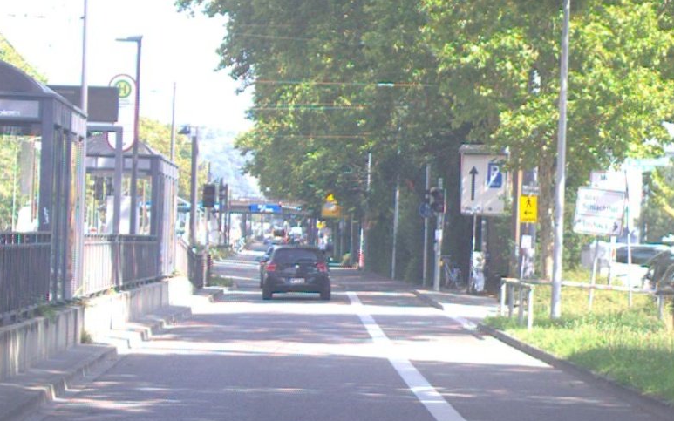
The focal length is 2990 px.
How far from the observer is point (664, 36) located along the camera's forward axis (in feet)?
224

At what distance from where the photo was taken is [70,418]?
24524mm

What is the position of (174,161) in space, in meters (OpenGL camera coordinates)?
(-3.31, 0.98, -60.87)

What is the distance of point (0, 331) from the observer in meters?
26.2

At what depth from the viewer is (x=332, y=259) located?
76.7 meters

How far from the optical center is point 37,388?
26.0m

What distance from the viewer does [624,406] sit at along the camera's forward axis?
26814 mm

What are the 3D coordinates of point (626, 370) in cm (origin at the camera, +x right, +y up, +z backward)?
(310, -170, -3192)

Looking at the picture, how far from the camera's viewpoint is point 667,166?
68453 mm

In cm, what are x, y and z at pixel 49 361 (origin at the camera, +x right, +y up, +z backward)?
(-296, -154, -3069)

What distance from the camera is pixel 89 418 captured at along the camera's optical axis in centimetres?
2448

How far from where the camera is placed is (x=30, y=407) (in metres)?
23.8
